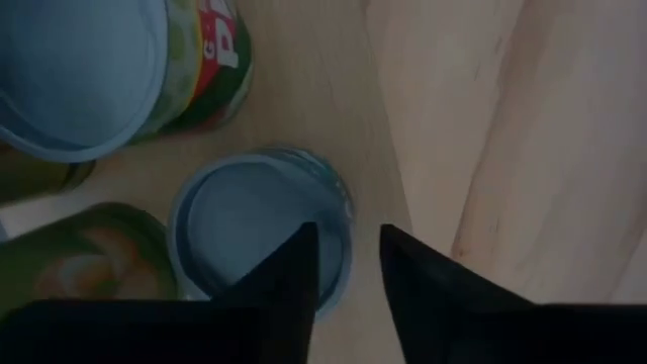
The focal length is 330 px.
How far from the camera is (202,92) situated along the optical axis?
9.5 cm

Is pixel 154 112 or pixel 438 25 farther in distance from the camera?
pixel 438 25

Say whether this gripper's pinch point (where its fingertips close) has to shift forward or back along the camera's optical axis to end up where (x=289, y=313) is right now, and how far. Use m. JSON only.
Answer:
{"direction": "back", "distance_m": 0.054}

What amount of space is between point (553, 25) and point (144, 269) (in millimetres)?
299

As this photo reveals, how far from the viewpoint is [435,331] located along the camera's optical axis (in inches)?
2.71

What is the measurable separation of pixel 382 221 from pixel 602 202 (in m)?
0.233

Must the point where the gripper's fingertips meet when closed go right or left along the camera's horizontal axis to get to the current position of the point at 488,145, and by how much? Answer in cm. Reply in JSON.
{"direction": "right", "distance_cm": 12.0}

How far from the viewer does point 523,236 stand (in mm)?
272

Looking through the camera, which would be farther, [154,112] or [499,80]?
[499,80]

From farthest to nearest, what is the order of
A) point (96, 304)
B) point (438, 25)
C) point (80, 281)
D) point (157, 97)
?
point (438, 25) → point (80, 281) → point (157, 97) → point (96, 304)

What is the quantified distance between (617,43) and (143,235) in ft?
1.064

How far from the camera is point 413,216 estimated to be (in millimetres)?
280

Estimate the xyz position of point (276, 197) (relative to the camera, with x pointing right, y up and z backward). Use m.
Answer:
(-0.016, -0.004, -0.109)

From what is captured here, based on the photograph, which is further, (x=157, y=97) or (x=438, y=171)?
(x=438, y=171)

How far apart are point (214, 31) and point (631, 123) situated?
301 millimetres

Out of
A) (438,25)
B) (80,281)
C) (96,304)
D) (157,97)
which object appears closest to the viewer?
(96,304)

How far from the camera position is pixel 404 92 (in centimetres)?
25.9

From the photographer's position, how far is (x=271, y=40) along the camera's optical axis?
0.125m

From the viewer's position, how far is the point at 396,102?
261 mm

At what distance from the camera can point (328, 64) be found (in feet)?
0.407

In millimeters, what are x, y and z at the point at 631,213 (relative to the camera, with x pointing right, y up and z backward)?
(243, -23, -258)

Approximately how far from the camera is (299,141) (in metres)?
0.132

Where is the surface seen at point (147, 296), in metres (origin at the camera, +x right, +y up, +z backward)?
(-0.067, -0.042, -0.121)

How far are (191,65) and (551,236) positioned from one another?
0.298 meters

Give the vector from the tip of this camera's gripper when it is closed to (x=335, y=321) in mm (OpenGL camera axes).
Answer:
(-6, -42, -38)

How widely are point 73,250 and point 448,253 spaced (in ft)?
0.861

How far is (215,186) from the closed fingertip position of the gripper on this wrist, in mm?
50
